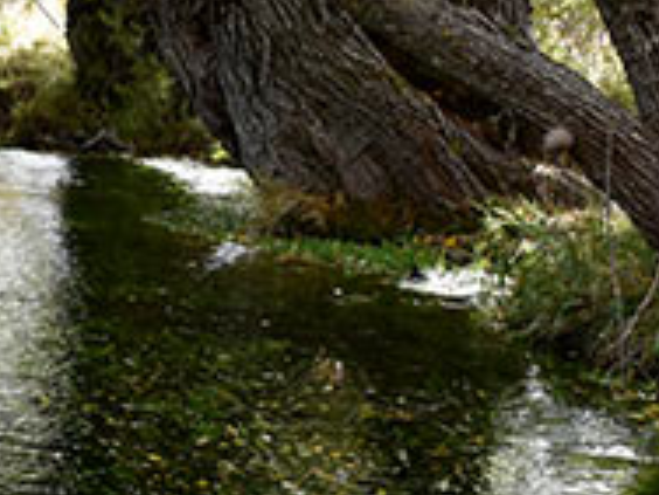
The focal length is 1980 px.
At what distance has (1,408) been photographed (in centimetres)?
652

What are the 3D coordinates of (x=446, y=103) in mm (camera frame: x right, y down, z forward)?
(575, -717, 10007)

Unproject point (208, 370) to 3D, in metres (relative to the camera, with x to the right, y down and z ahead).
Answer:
(-0.46, 0.46, 7.45)

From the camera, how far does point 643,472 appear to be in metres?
6.32

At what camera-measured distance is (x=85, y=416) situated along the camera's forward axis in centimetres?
652

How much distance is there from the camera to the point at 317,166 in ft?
35.2

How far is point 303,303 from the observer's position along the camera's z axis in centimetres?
916

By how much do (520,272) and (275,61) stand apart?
191 cm

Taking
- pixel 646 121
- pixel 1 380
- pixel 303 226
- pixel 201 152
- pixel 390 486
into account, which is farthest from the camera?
pixel 201 152

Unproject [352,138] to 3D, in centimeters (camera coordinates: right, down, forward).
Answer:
(11, -57, 1039)

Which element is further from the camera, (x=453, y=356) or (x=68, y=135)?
(x=68, y=135)

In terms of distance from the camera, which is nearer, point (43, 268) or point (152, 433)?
point (152, 433)

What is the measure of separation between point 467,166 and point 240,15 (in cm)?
138

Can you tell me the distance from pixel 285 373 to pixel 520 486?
1.64 metres

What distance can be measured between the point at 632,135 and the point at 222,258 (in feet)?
8.94

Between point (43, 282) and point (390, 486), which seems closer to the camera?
point (390, 486)

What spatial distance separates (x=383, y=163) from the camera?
10506 millimetres

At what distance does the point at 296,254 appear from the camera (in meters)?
10.6

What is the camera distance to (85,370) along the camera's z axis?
727cm

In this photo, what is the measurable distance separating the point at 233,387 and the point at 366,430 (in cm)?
71

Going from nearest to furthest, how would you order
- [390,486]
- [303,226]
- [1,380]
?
[390,486]
[1,380]
[303,226]

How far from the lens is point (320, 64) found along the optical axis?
32.4 ft

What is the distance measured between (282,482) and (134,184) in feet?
27.5
